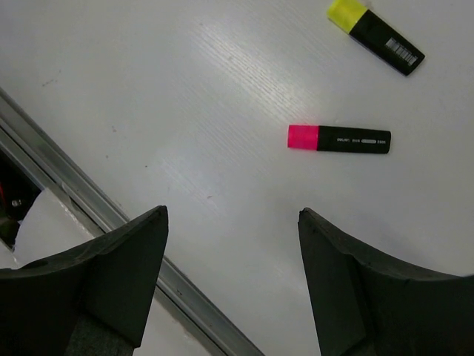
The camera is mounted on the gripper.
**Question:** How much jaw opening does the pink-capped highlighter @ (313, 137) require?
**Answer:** Maybe 2.5 cm.

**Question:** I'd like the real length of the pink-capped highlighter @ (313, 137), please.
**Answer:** It measures roughly 10.3 cm.

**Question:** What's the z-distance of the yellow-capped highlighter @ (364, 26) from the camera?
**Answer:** Depth: 28.4 cm.

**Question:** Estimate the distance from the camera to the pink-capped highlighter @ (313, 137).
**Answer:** Looks like 31.0 cm.

